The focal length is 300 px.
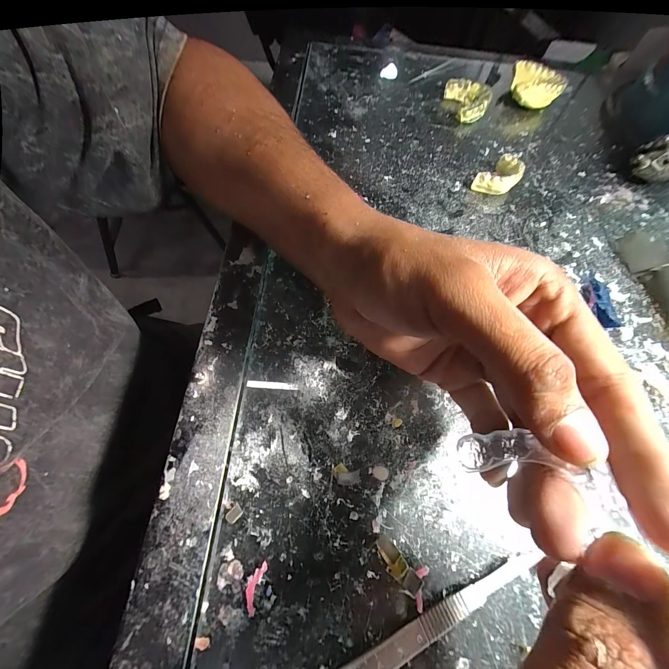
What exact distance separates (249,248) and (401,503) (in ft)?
0.654

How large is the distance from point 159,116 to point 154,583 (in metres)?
0.287

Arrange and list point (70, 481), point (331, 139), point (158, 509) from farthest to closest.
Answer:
point (331, 139) > point (70, 481) > point (158, 509)

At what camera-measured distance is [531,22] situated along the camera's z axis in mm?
462

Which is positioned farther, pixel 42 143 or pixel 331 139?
pixel 331 139

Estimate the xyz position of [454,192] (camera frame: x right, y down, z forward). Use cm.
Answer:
(10.8, -12.8, 26.7)

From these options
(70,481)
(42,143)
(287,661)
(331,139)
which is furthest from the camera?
(331,139)

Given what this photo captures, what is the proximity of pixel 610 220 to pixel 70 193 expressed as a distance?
0.435 m

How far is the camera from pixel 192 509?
15.4cm

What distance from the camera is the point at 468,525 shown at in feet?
0.509

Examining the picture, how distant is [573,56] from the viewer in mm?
483

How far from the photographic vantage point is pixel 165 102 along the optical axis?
208 millimetres

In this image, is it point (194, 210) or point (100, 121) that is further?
point (194, 210)

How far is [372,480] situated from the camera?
0.162 meters

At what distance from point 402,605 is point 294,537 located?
59 millimetres

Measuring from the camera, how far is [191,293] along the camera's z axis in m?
1.035

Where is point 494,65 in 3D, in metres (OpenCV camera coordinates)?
(0.253, -0.424, 0.469)

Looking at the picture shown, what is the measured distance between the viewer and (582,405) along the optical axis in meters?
0.092

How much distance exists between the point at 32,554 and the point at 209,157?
26.2 centimetres

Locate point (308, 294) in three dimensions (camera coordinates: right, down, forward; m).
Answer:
(-0.019, -0.028, 0.211)

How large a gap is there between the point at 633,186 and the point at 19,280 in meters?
0.494

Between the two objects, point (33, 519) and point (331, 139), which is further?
point (331, 139)

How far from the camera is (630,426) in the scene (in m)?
0.093
